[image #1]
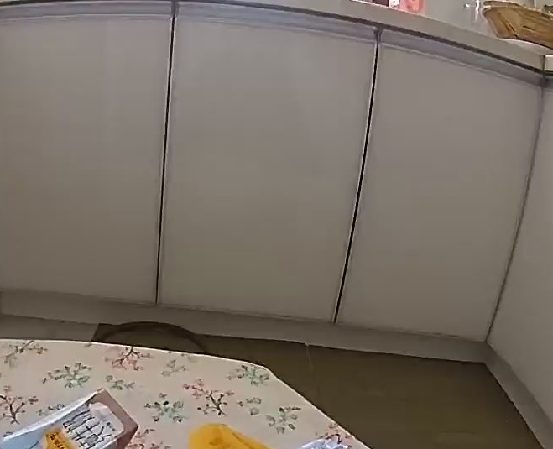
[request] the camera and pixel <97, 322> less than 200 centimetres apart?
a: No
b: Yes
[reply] b
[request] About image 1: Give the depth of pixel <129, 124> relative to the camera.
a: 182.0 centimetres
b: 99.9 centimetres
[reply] b
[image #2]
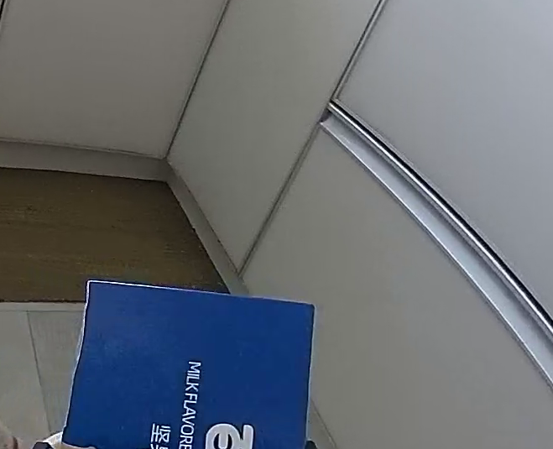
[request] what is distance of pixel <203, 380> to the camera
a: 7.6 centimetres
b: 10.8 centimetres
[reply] b
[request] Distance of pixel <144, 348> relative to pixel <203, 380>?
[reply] 1.5 centimetres.
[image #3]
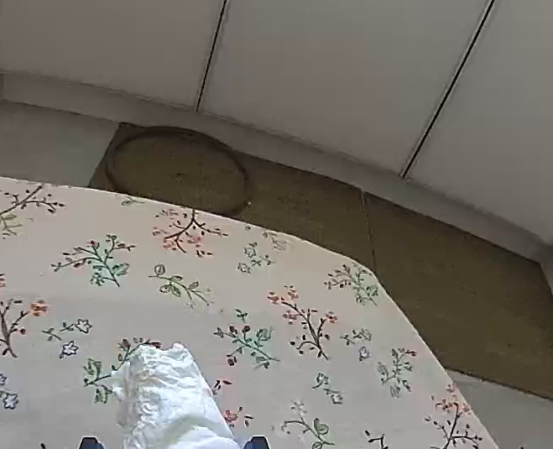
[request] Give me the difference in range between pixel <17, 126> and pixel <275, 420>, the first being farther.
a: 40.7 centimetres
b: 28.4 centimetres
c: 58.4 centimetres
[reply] c
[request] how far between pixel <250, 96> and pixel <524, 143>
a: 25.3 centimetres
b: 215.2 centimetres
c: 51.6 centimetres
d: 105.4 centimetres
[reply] c
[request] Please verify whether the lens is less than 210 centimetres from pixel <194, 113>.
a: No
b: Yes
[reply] b
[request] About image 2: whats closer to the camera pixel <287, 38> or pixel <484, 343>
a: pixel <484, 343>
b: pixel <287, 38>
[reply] a
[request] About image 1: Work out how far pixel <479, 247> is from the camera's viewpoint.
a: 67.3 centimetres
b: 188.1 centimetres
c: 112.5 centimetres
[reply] c
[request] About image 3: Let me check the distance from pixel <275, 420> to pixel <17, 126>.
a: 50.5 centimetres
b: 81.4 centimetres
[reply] b
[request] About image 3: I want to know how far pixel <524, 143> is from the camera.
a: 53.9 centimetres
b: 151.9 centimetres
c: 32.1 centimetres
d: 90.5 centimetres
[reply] d
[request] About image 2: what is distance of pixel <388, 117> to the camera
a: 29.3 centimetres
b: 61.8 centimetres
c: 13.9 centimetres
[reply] b
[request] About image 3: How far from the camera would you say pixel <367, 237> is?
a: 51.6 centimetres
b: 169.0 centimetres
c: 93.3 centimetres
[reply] c
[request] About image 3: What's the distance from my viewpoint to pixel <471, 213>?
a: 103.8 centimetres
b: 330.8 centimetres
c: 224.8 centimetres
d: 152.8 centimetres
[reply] a
